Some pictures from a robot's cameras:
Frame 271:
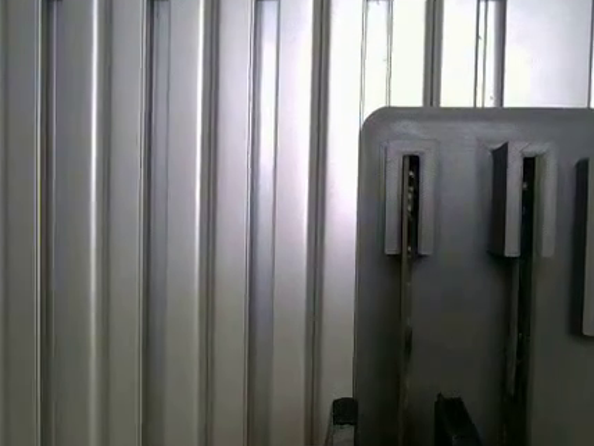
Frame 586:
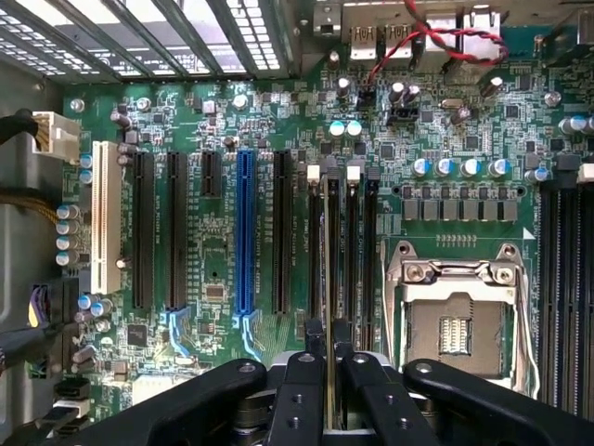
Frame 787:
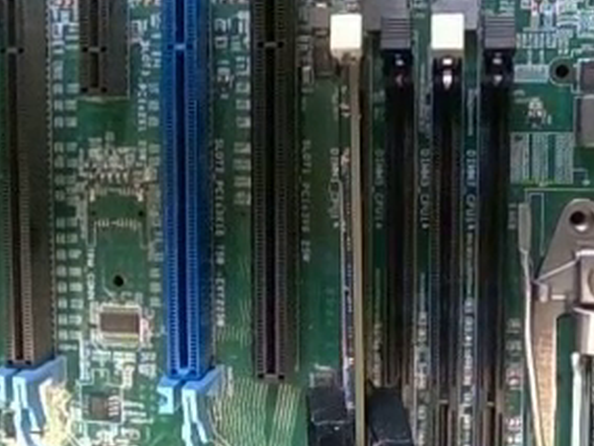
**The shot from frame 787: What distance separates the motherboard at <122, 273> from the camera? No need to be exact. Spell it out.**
twenty centimetres

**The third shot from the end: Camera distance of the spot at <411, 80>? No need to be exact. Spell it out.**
nineteen centimetres

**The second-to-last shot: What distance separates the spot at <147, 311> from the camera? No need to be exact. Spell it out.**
twenty-two centimetres

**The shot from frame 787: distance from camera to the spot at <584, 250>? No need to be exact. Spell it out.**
eighteen centimetres

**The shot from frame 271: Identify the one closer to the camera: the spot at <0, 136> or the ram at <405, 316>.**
the ram at <405, 316>

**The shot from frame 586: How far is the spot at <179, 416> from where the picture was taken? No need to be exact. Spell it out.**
eight centimetres

